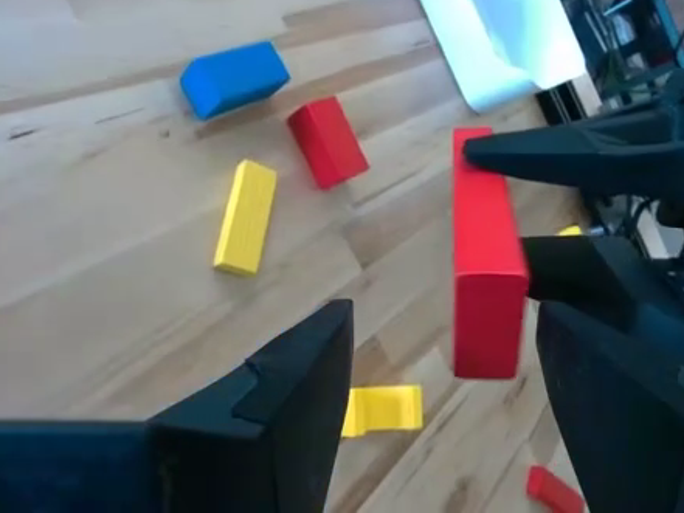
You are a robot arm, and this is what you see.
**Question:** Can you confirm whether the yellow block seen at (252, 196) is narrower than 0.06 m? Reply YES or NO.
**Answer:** YES

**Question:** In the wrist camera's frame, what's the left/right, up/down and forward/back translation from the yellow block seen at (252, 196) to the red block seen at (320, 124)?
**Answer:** right: 0.039 m, up: 0.054 m, forward: 0.033 m

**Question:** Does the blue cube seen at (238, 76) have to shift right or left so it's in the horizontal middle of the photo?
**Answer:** right

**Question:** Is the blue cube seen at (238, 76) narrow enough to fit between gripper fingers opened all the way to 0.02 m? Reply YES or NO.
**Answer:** NO

